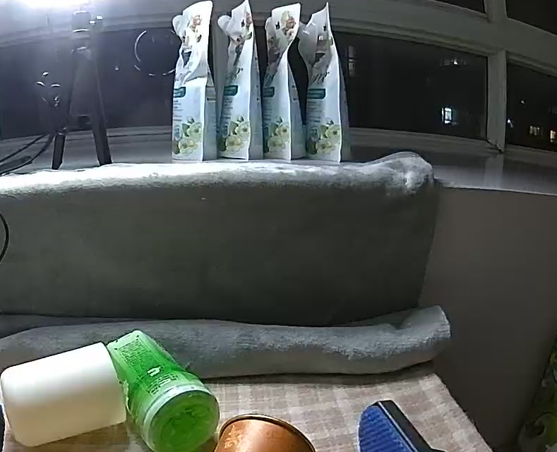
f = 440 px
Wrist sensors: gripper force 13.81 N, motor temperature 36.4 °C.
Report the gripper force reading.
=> The gripper force reads 13.81 N.
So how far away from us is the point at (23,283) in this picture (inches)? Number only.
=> 15.6
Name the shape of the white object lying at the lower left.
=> A cylinder with rounded edges.
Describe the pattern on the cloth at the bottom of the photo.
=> It has a checked pattern in beige and light brown tones.
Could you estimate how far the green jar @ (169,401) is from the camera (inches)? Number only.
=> 11.1
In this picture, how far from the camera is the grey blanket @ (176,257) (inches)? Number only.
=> 16.6
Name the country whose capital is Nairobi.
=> Kenya.
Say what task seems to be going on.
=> Possibly picking up tabletop items.
